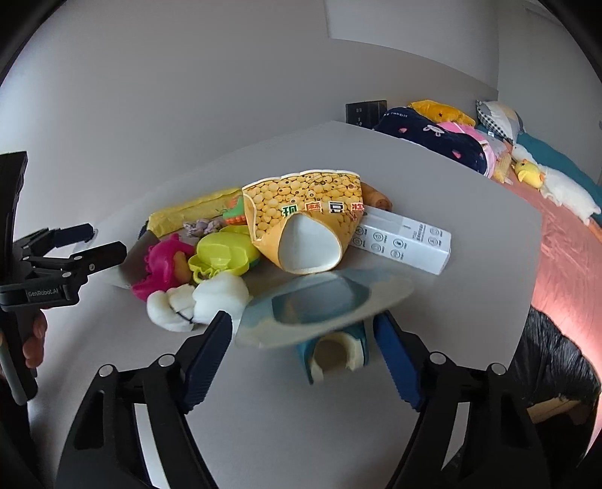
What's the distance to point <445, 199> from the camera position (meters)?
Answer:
Its depth is about 0.233 m.
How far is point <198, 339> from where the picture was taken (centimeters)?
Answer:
Roughly 8.3 cm.
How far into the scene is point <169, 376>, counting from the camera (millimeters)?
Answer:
Around 61 mm.
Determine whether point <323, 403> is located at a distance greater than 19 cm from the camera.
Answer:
No.
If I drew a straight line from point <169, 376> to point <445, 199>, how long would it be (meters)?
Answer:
The distance is about 0.296 m.
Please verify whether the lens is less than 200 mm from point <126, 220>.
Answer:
No.
